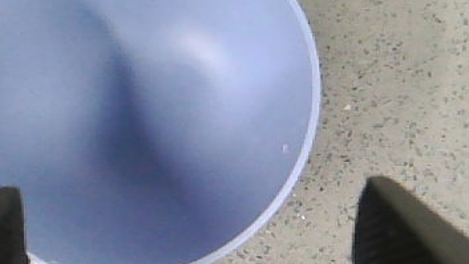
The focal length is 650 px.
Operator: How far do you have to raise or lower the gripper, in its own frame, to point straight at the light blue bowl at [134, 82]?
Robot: It's 5.6 cm down in the gripper's frame.
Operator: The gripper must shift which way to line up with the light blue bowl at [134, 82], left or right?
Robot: Should be left.
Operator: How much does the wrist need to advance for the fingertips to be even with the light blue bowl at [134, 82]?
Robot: Around 19.8 cm to go.
